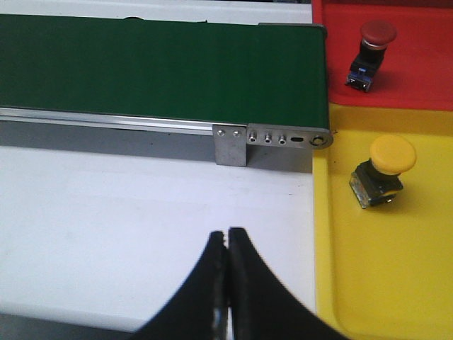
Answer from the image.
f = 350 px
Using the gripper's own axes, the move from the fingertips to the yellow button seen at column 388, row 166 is 13.3 cm right, 3.6 cm down and 17.5 cm forward.
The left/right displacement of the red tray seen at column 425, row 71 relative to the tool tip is 25.3 cm right.
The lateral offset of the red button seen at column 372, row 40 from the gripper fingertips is 15.5 cm right.
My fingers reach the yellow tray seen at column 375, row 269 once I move 13.3 cm right, 13.2 cm down and 16.7 cm forward.
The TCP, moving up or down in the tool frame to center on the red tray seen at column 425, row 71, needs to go 2.1 cm up.
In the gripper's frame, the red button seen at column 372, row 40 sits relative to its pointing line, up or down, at 6.0 cm up.
